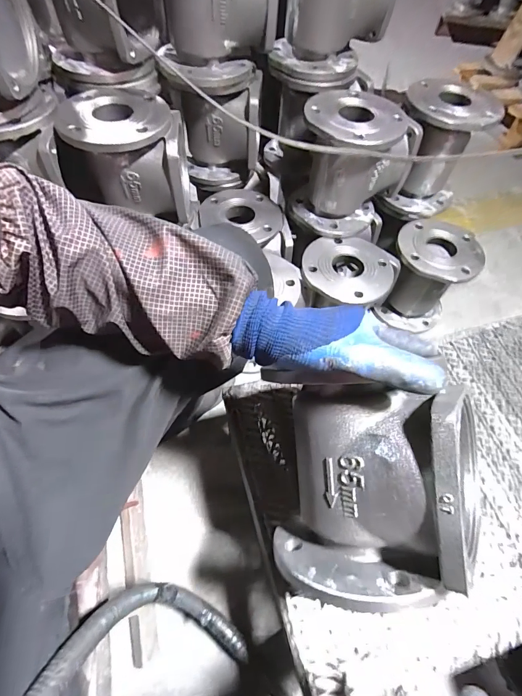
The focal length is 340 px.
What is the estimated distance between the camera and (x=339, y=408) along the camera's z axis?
30.6 cm

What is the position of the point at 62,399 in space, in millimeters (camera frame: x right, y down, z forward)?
(-178, 46, 309)

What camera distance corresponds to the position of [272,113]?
76.7cm

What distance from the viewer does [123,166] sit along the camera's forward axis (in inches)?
22.72

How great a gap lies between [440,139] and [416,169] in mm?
63

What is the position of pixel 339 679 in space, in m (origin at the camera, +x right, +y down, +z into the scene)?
(0.082, 0.348, 0.361)

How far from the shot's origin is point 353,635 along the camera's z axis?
0.385 metres

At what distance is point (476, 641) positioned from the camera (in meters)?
0.382

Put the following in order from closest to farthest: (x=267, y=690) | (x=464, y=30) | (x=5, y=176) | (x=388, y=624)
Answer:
(x=5, y=176) → (x=388, y=624) → (x=267, y=690) → (x=464, y=30)

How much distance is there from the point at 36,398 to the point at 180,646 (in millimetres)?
489

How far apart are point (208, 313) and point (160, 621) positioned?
56.2 centimetres

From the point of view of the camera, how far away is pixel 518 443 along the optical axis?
1.671ft

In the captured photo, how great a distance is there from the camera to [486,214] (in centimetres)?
108.2

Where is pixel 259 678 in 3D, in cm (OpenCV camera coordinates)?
(-0.2, 49.4, 51.4)

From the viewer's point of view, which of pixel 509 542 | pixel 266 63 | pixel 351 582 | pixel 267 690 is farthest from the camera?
pixel 266 63

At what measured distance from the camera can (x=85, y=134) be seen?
52.3 centimetres

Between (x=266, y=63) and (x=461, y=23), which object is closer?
(x=266, y=63)

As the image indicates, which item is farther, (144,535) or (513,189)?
(513,189)

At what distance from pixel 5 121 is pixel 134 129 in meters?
0.190

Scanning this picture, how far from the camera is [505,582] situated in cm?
41.6

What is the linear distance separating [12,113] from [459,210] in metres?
1.131

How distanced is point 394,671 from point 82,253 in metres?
0.505
